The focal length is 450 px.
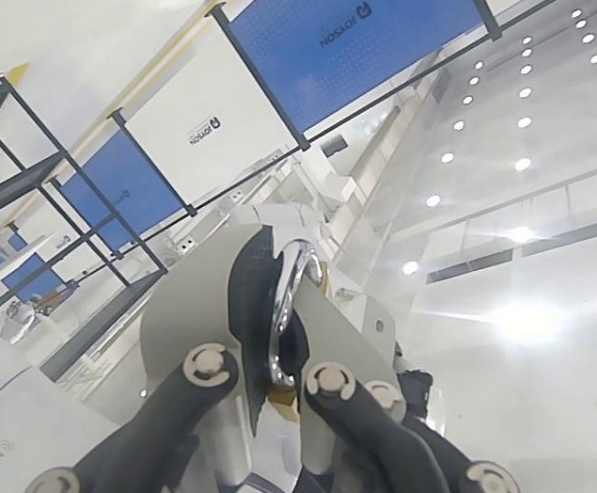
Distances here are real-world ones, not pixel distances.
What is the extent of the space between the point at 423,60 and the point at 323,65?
702 mm

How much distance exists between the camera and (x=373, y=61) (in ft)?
10.315

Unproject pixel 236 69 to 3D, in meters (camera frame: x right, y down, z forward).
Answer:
(-0.490, -1.397, 3.602)

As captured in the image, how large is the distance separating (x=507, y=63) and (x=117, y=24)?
29.420ft

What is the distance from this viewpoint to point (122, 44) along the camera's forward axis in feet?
9.195

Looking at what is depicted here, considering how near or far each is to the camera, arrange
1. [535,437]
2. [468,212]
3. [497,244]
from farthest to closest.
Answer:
[468,212]
[497,244]
[535,437]

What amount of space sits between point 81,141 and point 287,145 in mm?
2307

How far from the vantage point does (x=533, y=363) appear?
15.220ft

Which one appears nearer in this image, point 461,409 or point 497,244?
point 461,409

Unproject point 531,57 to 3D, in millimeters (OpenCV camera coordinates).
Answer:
(3925, -3172, 7688)

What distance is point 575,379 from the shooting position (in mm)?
4289

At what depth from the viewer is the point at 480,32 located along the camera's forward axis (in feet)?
9.469

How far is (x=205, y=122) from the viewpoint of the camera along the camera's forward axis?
4000 mm

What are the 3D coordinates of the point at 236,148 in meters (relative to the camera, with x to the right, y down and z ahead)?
(-0.547, -0.865, 4.013)

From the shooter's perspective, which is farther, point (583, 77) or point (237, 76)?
point (583, 77)

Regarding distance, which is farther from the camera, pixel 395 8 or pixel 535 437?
pixel 535 437

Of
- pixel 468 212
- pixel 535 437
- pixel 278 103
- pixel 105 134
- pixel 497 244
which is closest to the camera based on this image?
pixel 278 103

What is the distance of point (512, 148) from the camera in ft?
22.517

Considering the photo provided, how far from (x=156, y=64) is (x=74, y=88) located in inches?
43.51

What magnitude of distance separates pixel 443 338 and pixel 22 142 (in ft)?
15.693

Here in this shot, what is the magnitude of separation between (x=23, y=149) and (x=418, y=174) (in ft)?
20.118

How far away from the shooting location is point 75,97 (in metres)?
3.087

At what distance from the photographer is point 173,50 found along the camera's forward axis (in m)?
3.747
